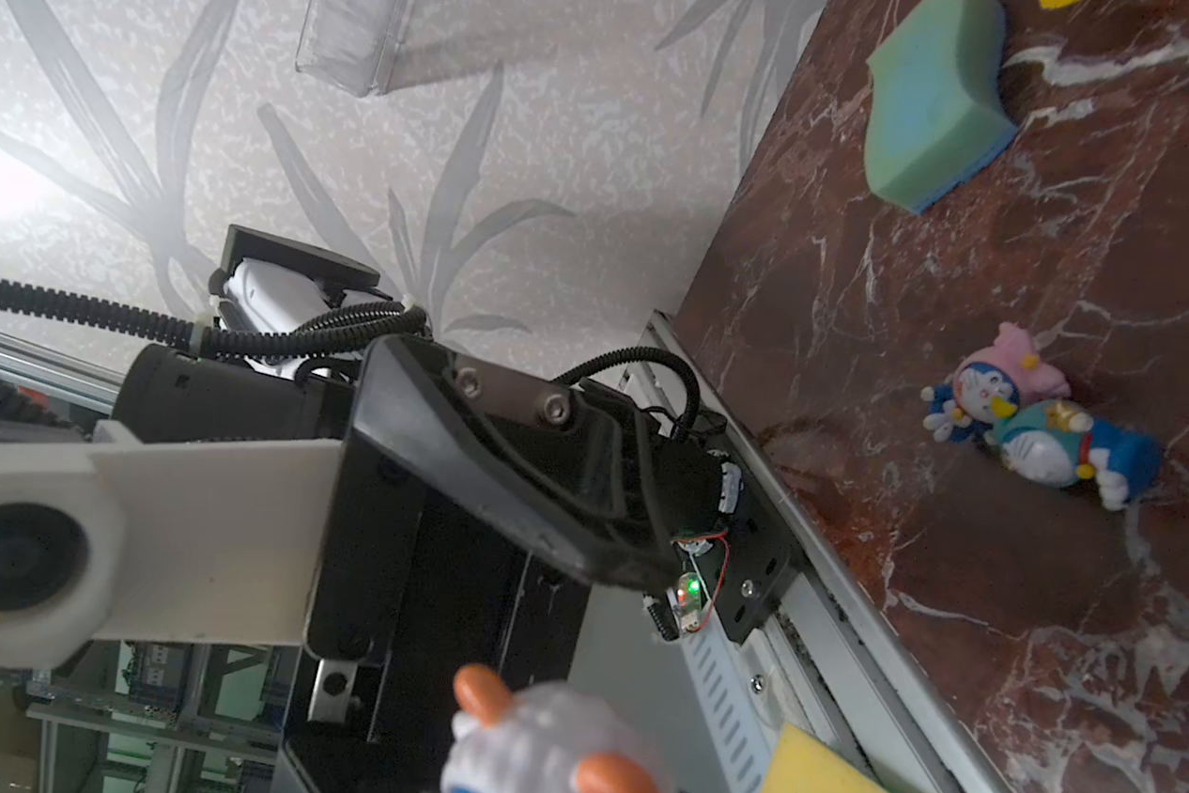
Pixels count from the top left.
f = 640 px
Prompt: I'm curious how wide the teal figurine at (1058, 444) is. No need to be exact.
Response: Maybe 1 inch.

